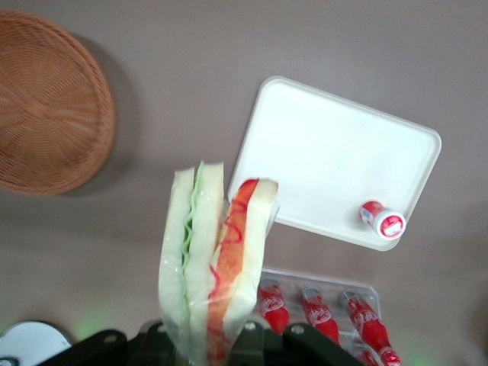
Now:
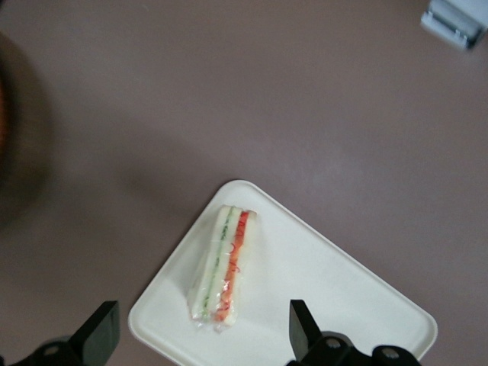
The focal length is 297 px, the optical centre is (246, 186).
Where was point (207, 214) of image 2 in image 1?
[255, 113]
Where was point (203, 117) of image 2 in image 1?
[230, 45]
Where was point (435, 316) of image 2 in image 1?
[434, 133]
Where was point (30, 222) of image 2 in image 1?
[141, 160]
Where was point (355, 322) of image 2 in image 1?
[379, 156]
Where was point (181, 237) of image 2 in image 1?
[242, 136]
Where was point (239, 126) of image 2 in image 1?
[257, 43]
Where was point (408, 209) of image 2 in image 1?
[395, 61]
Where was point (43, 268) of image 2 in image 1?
[160, 188]
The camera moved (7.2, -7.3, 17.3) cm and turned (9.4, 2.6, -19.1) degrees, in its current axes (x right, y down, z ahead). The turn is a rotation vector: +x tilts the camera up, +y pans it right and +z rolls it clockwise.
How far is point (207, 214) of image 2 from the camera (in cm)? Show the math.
Match in image 1: (255, 113)
Lens distortion: small
Without the rotation = (255, 113) rotated by (-9.4, -2.6, 19.1) degrees = (257, 167)
Disparity in x = 257 - 207 = 50 px
Pixels from centre = 257 - 246 = 11 px
Depth = (focal length × move right - pixels from centre × move ahead) / disparity = (297 × 7.2 - 11 × 17.3) / 50 = (2138.4 - 190.3) / 50 = 1948.1 / 50 = 39.0 cm
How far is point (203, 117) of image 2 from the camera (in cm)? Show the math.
Match in image 1: (230, 45)
Lens distortion: small
Without the rotation = (230, 45) rotated by (-9.4, -2.6, 19.1) degrees = (255, 100)
Disparity in x = 255 - 203 = 52 px
Pixels from centre = 255 - 246 = 9 px
Depth = (focal length × move right - pixels from centre × move ahead) / disparity = (297 × 7.2 - 9 × 17.3) / 52 = (2138.4 - 155.7) / 52 = 1982.7 / 52 = 38.1 cm
